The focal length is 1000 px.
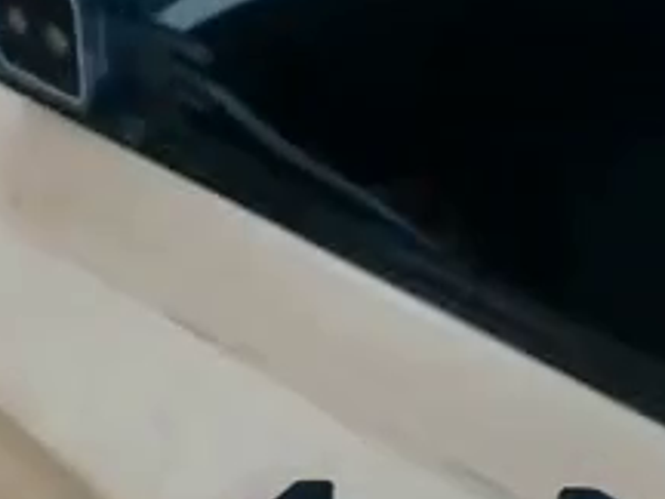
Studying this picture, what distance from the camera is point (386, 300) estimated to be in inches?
12.24

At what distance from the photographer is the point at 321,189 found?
34.4 cm

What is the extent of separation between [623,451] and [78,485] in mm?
150

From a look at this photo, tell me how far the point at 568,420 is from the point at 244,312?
0.335 ft

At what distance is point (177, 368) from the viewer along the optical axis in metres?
0.290

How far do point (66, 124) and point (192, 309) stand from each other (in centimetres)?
10.2

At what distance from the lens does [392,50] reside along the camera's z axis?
0.804 metres

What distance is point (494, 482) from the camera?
0.265 metres

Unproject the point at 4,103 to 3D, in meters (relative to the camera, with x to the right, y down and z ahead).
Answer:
(-0.119, -0.052, 0.375)

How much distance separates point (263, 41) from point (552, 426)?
2.092 feet

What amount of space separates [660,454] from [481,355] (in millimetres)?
59

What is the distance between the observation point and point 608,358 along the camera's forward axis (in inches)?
11.61

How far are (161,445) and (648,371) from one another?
14.4 cm

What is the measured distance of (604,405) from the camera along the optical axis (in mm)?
284

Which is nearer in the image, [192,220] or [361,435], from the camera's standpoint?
[361,435]

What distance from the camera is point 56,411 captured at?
0.912 feet

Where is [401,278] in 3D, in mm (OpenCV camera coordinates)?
(22, 10, 317)

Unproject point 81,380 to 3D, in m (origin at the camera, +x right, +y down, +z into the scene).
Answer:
(-0.072, 0.038, 0.286)

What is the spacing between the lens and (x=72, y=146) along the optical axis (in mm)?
359

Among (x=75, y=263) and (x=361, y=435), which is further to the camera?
(x=75, y=263)
